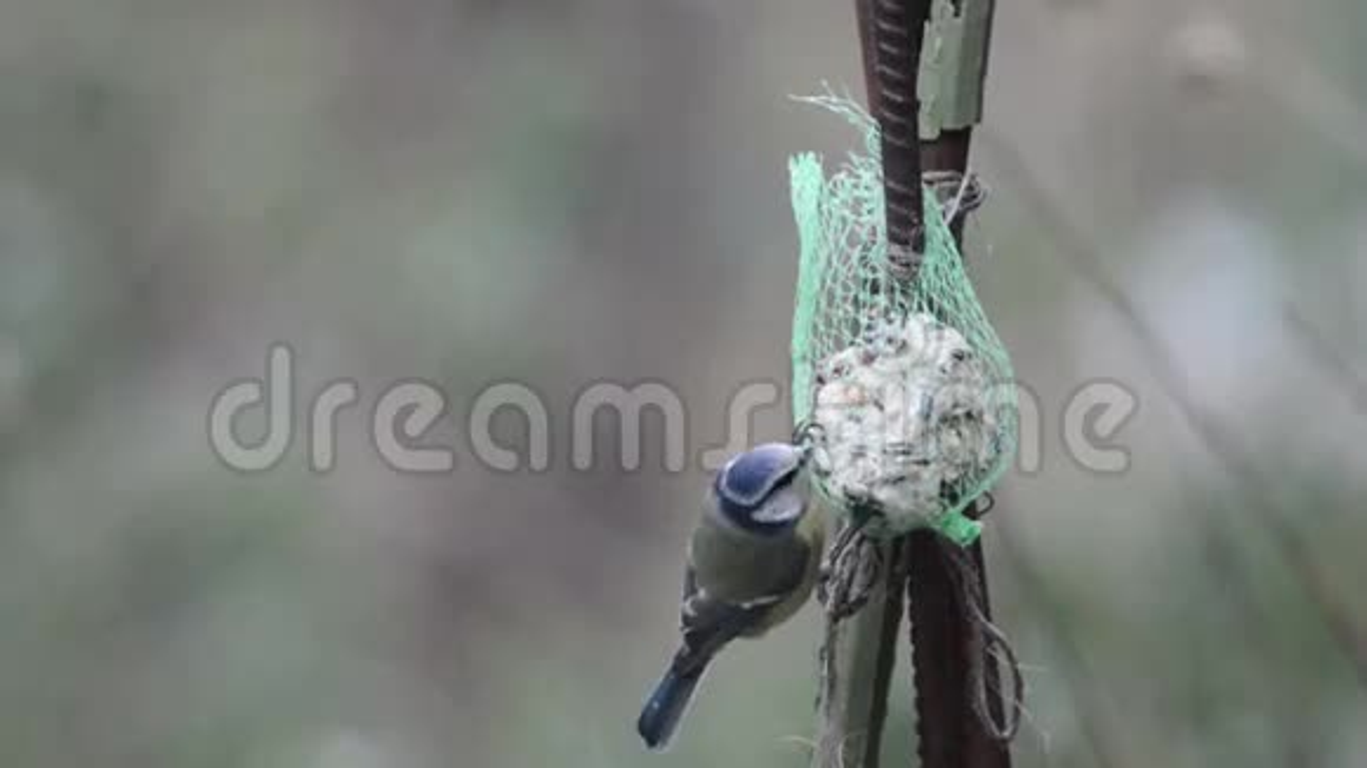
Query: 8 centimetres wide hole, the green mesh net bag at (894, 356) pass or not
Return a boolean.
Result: True
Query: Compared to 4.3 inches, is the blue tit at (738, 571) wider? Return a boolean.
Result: False
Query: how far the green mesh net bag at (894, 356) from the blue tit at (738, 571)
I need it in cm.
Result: 13.3 centimetres.
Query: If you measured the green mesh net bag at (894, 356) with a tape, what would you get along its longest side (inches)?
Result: 5.6 inches.
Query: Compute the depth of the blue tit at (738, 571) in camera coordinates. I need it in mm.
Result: 936 millimetres.
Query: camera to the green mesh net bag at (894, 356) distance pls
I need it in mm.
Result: 836 millimetres.
